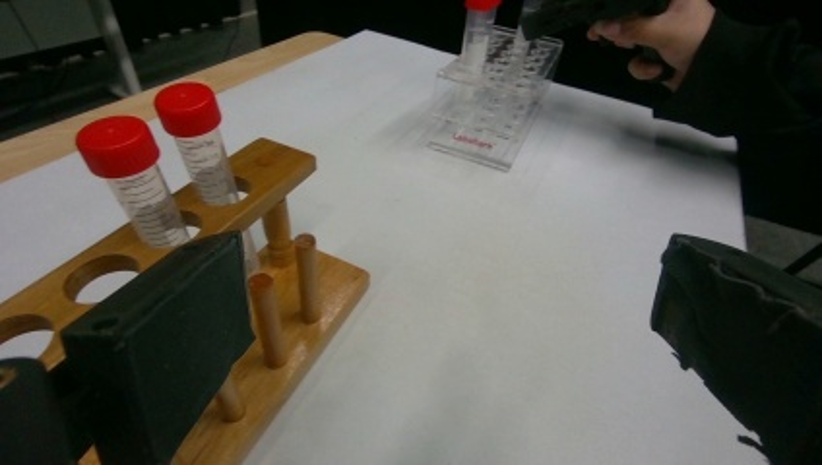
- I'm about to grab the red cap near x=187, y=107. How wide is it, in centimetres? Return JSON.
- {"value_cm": 2.0}
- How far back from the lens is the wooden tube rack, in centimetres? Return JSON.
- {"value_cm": 20.3}
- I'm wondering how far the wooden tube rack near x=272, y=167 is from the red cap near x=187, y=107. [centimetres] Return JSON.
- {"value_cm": 5.9}
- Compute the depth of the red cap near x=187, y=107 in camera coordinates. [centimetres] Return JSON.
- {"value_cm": 14.7}
